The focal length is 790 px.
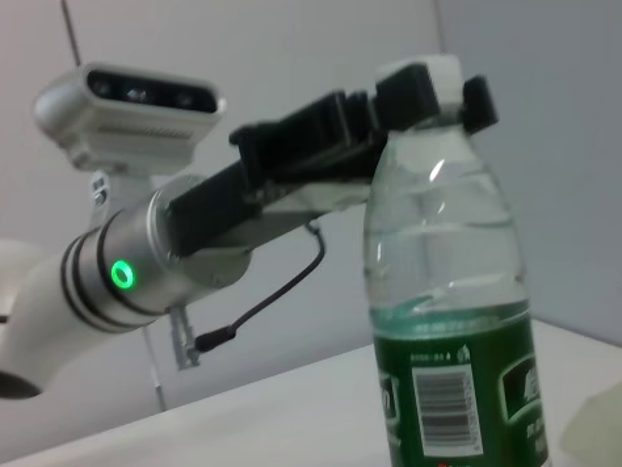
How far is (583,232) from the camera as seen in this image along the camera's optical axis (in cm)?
71.5

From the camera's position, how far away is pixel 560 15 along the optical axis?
67.0cm

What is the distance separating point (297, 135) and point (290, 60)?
536 millimetres

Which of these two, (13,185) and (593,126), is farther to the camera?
(13,185)

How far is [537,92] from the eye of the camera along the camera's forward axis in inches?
28.67

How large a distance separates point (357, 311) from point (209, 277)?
50.6 cm

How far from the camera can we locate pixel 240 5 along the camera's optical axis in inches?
31.63

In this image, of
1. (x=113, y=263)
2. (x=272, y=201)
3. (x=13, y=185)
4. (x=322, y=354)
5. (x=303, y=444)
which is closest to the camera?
(x=272, y=201)

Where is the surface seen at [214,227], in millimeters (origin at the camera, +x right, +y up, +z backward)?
(-42, 3, -349)

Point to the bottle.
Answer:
(458, 357)

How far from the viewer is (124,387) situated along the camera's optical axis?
806mm

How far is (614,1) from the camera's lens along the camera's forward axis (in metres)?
0.605

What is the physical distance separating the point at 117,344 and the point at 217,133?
230 millimetres

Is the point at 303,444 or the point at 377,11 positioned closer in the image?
the point at 303,444

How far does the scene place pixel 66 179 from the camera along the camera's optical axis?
770 millimetres

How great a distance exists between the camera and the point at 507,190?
82.1 cm

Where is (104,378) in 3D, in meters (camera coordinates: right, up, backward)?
(-0.201, -0.141, -0.800)

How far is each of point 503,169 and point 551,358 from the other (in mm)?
208
